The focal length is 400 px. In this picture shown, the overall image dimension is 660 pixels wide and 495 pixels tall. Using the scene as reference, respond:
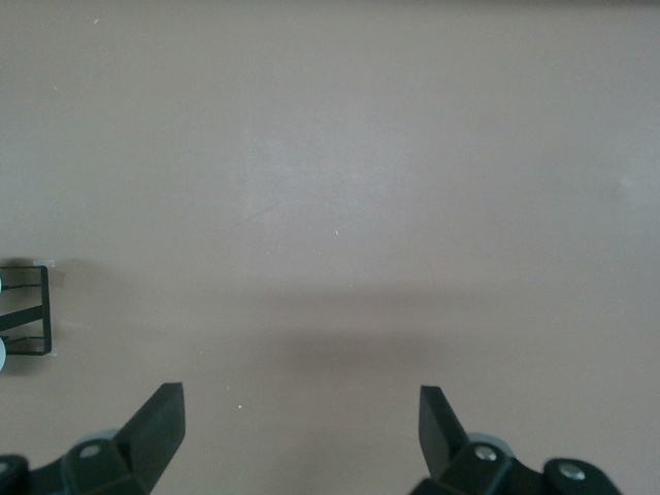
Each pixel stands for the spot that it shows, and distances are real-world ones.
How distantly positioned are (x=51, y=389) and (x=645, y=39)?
1004 mm

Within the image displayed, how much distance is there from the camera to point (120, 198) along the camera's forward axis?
577mm

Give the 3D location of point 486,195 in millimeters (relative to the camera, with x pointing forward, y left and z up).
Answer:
(574, -222, 77)

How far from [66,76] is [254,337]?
1.513 feet

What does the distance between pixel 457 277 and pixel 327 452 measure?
1.078 feet

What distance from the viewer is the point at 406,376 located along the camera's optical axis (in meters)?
0.594

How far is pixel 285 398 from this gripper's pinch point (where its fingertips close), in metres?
0.469

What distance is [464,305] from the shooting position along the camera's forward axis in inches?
23.06

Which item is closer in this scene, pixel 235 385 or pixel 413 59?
pixel 413 59

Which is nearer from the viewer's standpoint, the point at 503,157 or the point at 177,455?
the point at 503,157

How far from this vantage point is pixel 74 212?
57.9 cm

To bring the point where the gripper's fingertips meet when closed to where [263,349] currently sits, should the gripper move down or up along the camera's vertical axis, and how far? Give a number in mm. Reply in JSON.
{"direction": "down", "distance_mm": 89}

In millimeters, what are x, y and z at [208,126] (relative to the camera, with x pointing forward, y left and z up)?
(569, 177, 176)

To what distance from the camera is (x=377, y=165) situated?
0.572m

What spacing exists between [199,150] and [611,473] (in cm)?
78.4

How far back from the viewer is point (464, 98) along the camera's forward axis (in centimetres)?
56.4

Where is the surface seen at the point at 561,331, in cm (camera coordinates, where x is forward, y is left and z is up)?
(58.8, -34.0, -12.2)

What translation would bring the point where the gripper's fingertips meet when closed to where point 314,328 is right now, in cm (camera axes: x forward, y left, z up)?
(42.6, 1.7, -5.7)

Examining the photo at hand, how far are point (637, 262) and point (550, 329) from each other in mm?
160

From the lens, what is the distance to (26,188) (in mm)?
576

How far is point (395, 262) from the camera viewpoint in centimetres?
58.2

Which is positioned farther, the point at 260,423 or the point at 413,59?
the point at 260,423

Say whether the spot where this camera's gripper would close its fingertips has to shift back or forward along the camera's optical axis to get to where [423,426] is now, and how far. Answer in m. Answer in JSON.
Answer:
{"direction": "back", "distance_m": 0.025}

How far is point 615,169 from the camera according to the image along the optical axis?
22.44 inches

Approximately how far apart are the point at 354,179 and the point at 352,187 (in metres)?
0.011
